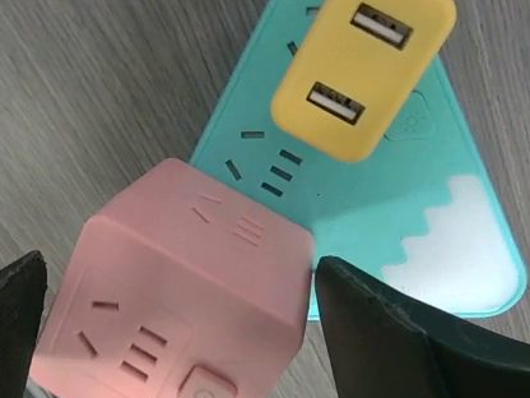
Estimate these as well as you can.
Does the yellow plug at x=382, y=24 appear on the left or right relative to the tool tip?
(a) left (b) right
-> (b)
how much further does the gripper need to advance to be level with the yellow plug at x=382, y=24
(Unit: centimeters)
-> 1.6 centimeters.
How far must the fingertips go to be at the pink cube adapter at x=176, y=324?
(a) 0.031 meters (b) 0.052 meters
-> (a)
